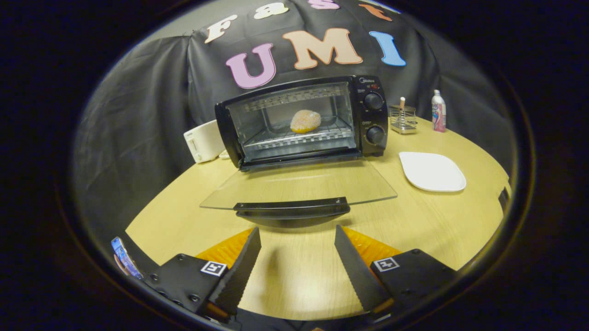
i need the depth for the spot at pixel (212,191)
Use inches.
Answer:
12 inches
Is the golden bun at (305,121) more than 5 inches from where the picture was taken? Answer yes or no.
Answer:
yes
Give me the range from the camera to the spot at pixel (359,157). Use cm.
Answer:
32 centimetres
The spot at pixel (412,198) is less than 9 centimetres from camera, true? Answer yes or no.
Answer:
no
